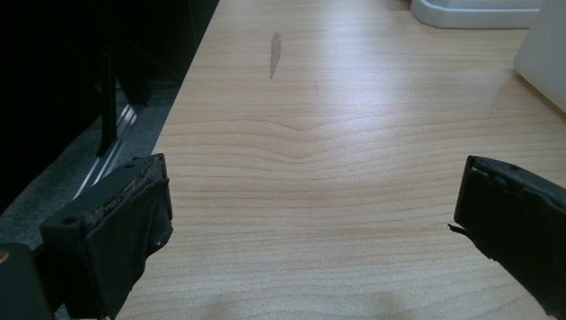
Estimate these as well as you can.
Prompt: How far off is the bin at x=543, y=60 from the spot at pixel x=507, y=278? Use a full sentence.
Response: The direct distance between the spot at pixel x=507, y=278 and the bin at x=543, y=60 works out to 17.2 centimetres.

Prompt: what's the real distance the spot at pixel x=450, y=152 to the spot at pixel x=427, y=235
Use a full sentence.
Response: Taking depth into account, the spot at pixel x=450, y=152 and the spot at pixel x=427, y=235 are 6.3 centimetres apart.

Prompt: Need depth of the spot at pixel x=485, y=75 from the camera. Use a full sentence.
Response: Measured from the camera, the spot at pixel x=485, y=75 is 23.1 centimetres away.

Prompt: Quick one: the spot at pixel x=427, y=235 nearer the lens than the bin at x=543, y=60? (yes/no)
Response: Yes.

